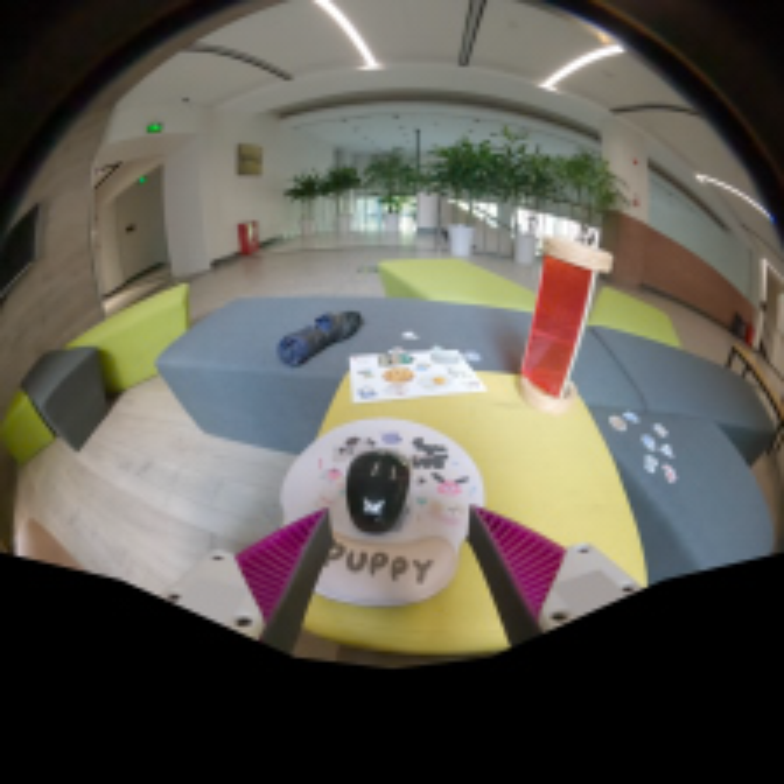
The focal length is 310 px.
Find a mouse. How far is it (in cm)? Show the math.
Location: (376, 484)
Edges: (348, 490), (407, 490)
Size in pixels = 407 - 348 = 59 px
Actual size ~ 5.6 cm
Depth = focal length * actual size / size in pixels = 310 * 5.6 / 59 = 29.4 cm
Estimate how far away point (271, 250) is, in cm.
460.1
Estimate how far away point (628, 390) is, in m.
0.57
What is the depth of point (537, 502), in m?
0.30
